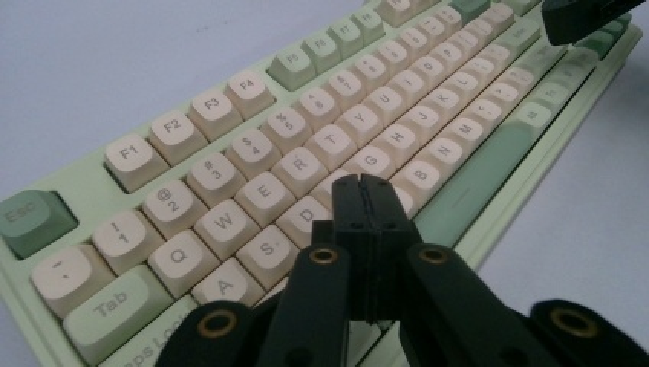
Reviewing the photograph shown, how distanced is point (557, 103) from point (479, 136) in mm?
57

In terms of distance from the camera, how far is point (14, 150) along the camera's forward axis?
171 mm

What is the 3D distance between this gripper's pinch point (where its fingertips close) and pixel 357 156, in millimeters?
35

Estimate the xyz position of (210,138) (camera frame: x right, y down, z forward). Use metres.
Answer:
(-0.049, -0.020, 0.143)

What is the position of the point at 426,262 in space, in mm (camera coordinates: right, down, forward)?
(21, 16, 69)

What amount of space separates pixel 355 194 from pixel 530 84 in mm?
146

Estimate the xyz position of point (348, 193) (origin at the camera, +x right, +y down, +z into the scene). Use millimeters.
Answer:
(7, 3, 94)

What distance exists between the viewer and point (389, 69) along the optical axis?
6.91 inches

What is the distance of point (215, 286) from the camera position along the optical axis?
0.357 feet

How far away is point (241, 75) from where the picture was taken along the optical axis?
0.153m

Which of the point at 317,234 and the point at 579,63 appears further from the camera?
the point at 579,63

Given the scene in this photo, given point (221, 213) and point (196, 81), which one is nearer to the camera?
point (221, 213)

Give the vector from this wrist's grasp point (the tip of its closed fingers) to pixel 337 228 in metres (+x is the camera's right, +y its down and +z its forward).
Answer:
(-0.007, 0.003, -0.034)

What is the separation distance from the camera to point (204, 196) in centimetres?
12.6

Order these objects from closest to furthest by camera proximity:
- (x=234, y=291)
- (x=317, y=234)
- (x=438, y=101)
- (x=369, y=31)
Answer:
(x=317, y=234) → (x=234, y=291) → (x=438, y=101) → (x=369, y=31)

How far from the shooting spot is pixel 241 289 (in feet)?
0.357

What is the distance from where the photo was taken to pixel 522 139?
0.157 metres

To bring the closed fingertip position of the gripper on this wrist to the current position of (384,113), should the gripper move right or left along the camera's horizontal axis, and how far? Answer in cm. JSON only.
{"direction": "right", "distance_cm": 1.9}

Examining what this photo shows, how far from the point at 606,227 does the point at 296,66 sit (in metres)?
0.173

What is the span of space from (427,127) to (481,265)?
67 millimetres

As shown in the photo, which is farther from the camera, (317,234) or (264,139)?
(264,139)

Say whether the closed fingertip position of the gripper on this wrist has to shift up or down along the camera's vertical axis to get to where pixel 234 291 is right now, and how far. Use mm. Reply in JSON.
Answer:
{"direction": "down", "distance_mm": 28}

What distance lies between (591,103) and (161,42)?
271mm

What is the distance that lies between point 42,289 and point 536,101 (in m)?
0.223

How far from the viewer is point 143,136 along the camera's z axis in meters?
0.134

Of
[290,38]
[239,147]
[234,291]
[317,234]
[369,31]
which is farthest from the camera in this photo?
[290,38]

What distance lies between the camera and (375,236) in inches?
3.07
